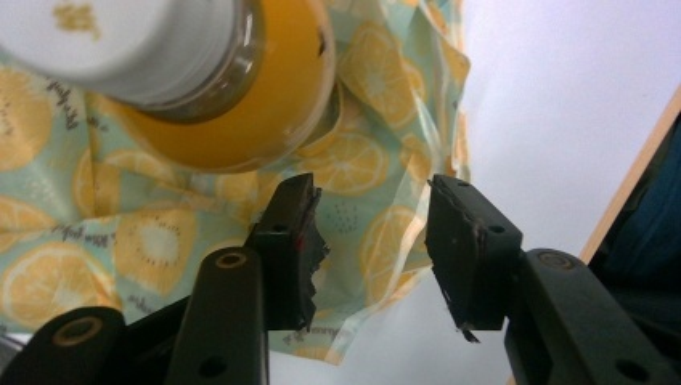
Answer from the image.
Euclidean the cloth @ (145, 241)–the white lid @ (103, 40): 13.3 cm
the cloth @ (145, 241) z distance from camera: 15.6 cm
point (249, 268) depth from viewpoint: 6.9 cm
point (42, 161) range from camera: 16.3 cm
